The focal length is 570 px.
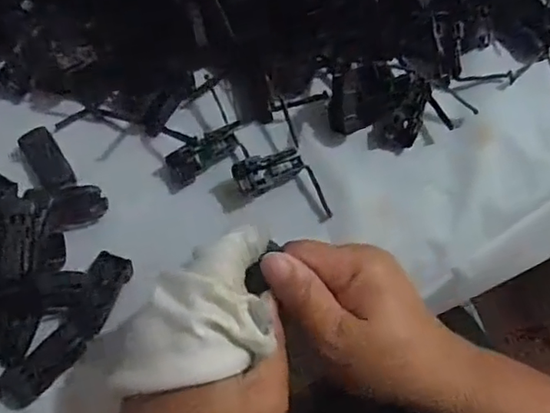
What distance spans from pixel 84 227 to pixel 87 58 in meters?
0.112

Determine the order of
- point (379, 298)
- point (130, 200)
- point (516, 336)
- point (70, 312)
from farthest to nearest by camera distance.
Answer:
point (516, 336) → point (130, 200) → point (70, 312) → point (379, 298)

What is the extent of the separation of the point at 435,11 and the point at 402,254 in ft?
0.545

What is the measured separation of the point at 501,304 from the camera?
1.103 meters

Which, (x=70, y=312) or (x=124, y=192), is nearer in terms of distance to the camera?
(x=70, y=312)

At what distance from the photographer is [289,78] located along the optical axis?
39.1cm

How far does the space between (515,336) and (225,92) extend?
91.0cm

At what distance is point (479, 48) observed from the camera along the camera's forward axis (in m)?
0.399

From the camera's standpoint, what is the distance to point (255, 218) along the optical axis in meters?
0.363

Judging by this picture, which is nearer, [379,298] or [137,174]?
[379,298]

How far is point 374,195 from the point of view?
36.4 cm

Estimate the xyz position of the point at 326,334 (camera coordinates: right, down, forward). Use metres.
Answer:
(0.024, 0.060, 0.265)

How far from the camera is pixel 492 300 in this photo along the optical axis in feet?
3.677

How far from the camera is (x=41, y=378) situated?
1.062 feet

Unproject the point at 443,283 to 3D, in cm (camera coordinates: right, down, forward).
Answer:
(10.6, 4.8, 35.3)

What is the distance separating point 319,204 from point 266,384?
0.457 feet

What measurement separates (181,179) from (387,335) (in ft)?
0.578

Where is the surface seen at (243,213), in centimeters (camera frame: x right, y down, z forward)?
(-2.0, 0.5, 36.6)

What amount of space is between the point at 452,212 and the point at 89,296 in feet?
0.754

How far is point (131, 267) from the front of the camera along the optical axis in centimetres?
34.3

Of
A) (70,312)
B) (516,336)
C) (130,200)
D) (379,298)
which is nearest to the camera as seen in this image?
(379,298)

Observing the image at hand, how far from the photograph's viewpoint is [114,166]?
37.7 cm

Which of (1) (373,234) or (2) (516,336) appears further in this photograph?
(2) (516,336)
